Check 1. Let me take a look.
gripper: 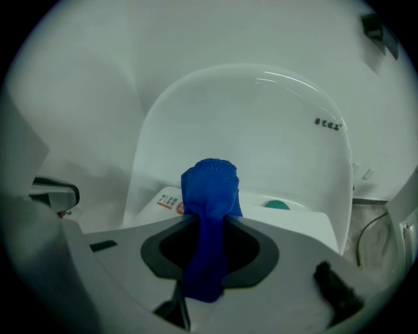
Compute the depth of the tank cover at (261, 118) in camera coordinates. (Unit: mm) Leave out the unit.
114
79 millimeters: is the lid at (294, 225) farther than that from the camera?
Yes.
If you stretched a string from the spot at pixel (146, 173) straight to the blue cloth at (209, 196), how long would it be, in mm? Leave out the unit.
132
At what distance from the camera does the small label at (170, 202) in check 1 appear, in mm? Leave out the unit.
142
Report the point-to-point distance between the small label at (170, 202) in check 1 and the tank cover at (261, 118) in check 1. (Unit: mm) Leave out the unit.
178
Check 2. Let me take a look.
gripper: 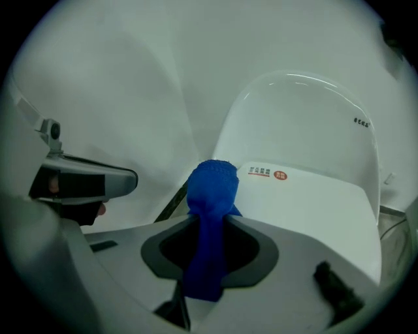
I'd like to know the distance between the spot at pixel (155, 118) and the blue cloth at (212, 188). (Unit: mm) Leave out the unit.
475
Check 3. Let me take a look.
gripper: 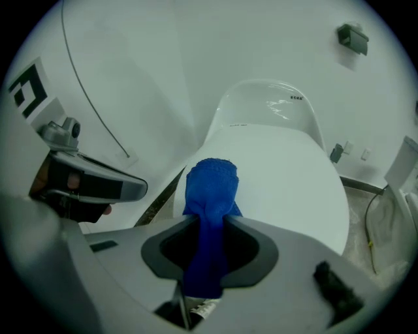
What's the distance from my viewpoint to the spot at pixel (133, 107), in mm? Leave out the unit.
379
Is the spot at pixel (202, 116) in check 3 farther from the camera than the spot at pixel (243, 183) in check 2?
Yes.
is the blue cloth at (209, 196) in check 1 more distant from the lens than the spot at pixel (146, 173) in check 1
No.
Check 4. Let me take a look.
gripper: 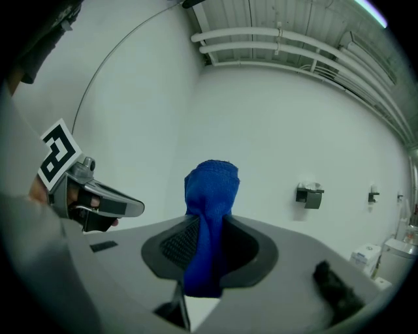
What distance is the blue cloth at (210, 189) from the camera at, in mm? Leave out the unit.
104
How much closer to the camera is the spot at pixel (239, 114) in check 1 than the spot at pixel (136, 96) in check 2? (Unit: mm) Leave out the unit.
177
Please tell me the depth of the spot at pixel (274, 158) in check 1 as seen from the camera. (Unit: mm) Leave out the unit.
130
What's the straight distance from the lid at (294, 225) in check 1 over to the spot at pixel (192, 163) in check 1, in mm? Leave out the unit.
179
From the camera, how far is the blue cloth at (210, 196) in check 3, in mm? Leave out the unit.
100
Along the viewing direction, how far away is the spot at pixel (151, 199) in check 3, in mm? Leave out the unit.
589
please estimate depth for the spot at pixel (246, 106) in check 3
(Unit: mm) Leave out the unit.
336
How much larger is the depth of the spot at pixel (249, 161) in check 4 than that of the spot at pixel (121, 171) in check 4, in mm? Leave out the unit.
232
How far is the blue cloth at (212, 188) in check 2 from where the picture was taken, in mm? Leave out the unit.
101
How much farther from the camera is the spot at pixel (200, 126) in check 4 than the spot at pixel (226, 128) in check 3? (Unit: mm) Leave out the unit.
532
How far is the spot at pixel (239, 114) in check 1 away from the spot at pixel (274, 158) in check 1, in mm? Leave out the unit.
81
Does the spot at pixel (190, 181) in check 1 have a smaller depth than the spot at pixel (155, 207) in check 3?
Yes.
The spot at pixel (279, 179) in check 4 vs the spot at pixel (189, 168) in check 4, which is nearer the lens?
spot at pixel (279, 179) in check 4
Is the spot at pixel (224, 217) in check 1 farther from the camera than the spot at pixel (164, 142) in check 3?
No.
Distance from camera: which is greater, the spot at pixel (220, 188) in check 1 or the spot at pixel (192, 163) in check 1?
spot at pixel (192, 163) in check 1
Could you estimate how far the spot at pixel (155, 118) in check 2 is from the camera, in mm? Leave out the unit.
405
